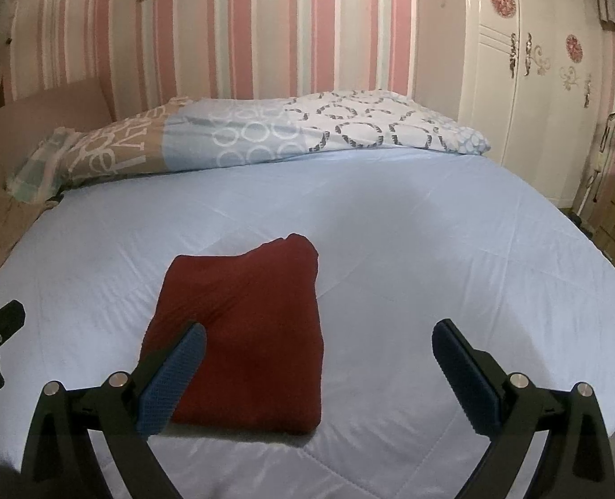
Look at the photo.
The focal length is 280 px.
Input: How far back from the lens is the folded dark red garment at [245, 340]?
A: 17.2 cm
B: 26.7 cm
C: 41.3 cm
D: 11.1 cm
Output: B
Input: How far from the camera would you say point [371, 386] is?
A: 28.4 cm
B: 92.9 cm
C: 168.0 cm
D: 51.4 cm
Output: A
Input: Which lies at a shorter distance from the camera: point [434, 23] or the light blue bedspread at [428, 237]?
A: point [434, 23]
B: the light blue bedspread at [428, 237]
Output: B
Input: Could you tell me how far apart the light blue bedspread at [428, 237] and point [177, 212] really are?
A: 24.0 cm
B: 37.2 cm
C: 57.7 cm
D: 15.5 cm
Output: C
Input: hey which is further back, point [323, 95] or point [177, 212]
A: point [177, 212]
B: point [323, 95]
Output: B
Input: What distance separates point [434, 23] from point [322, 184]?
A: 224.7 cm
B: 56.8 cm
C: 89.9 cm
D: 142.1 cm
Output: D
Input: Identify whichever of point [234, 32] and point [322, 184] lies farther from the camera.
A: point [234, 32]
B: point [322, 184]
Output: A
